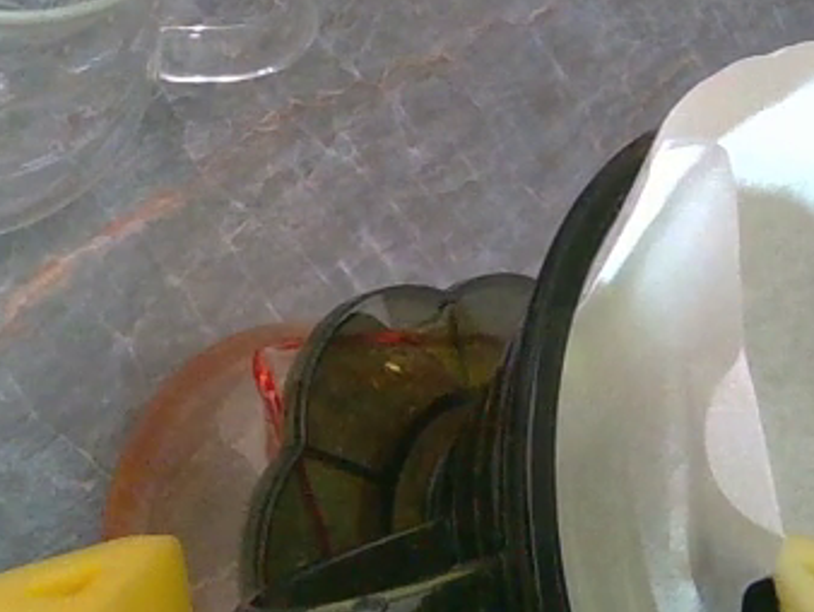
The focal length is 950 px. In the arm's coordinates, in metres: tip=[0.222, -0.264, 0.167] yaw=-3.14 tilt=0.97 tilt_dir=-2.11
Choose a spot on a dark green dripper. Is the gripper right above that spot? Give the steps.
Dark green dripper: at (400, 610)
Spot straight below the gripper: (448, 579)
Offset right in the image ≈ -0.006 m
Offset up in the image ≈ -0.002 m
Image right, in the arm's axes = (cos(yaw), sin(yaw)) = (cos(-3.14), sin(-3.14)) = (-1.000, -0.002)
Image up, in the arm's axes = (-sin(yaw), cos(yaw)) = (0.002, -1.000)
Move = offset right × image right + offset up × image up = -0.006 × (-1.000, -0.002) + (-0.002) × (0.002, -1.000) = (0.006, 0.002) m
Goal = tip + move = (0.222, -0.264) + (0.006, 0.002) = (0.228, -0.262) m
Distance to move = √(0.006² + 0.002²) = 0.006 m
Lined up (within 0.02 m)? 0.006 < 0.02, so yes
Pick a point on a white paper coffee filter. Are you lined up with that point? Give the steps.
White paper coffee filter: at (810, 350)
Spot straight below the gripper: (448, 579)
Offset right in the image ≈ 0.074 m
Offset up in the image ≈ 0.033 m
Image right, in the arm's axes = (cos(yaw), sin(yaw)) = (cos(-3.14), sin(-3.14)) = (-1.000, -0.002)
Image up, in the arm's axes = (-sin(yaw), cos(yaw)) = (0.002, -1.000)
Move = offset right × image right + offset up × image up = 0.074 × (-1.000, -0.002) + 0.033 × (0.002, -1.000) = (-0.074, -0.033) m
Goal = tip + move = (0.222, -0.264) + (-0.074, -0.033) = (0.148, -0.297) m
Distance to move = √((-0.074)² + (-0.033)²) = 0.081 m
Lined up (within 0.02 m)? 0.081 ≥ 0.02, so no
